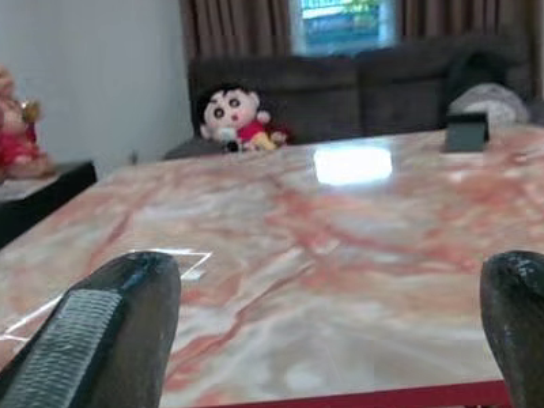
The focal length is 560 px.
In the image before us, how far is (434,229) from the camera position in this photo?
571mm

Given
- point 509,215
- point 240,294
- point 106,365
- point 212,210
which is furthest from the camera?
point 212,210

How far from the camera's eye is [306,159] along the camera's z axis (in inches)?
38.91

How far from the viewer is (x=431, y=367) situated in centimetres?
33.6

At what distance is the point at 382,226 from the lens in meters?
0.595

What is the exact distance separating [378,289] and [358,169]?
448mm

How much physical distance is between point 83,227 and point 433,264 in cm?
47.3

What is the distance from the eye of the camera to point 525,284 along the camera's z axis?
8.1 centimetres

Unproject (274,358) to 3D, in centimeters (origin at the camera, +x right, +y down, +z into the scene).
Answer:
(0.1, 10.4, 36.7)

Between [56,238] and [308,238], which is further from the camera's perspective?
[56,238]

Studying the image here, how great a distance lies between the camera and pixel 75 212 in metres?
0.830

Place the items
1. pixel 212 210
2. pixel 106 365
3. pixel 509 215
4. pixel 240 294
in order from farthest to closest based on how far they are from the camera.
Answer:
pixel 212 210, pixel 509 215, pixel 240 294, pixel 106 365

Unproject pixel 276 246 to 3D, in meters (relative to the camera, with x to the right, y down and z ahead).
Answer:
(0.005, 0.045, 0.572)

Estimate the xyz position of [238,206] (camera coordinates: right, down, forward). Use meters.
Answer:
(-0.045, 0.003, 0.746)

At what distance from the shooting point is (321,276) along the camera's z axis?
486 mm

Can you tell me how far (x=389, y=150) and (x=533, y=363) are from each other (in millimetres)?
927

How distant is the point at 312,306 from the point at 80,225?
44.1 centimetres

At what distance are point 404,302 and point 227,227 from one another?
291 millimetres

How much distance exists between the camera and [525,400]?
8.4cm

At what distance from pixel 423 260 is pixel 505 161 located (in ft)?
1.313

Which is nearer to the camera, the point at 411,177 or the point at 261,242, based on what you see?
the point at 261,242

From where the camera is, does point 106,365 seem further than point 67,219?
No

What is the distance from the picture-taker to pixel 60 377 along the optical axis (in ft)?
0.201
